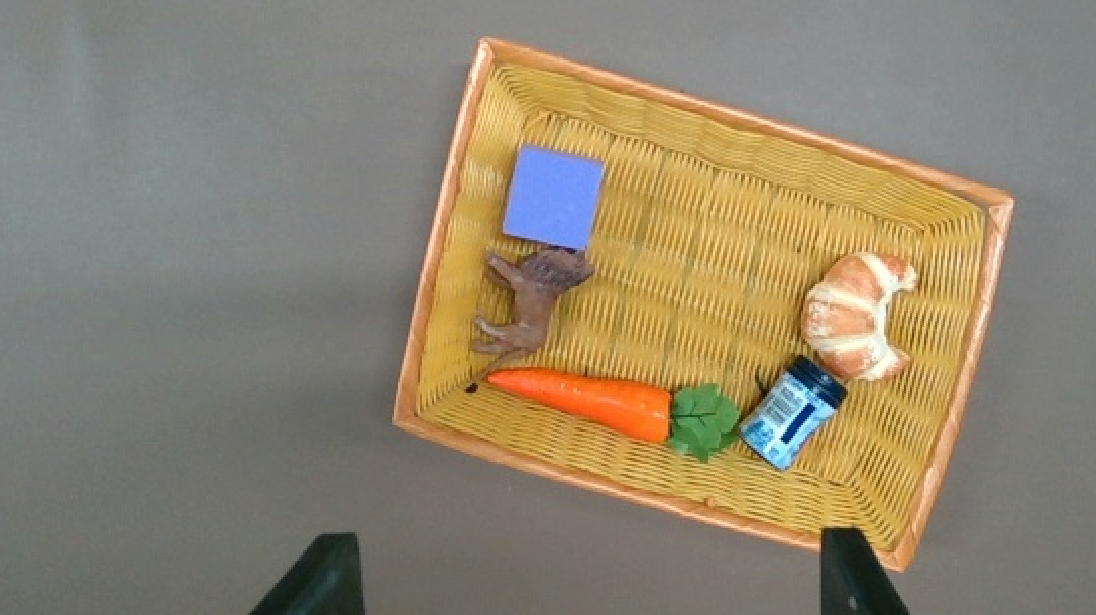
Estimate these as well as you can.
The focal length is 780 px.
If the croissant were moved to the other side of the purple cube located at (554, 192), which way would it travel in the picture, left or right?
left
If one were laid flat on top of the other, which could end up completely hidden from above, the yellow basket located at (729, 208) or the purple cube located at (554, 192)?
the purple cube
Before grasping, the arm should get the croissant into the image centre. Should the camera yaw right or left?
right
To slide the yellow basket located at (729, 208) toward the centre of the photo, which side of it should you push on, right or left?
right
With a single light equally far from each, which of the yellow basket located at (729, 208) or the purple cube located at (554, 192) would shade a bigger patch of the surface behind it?
the yellow basket
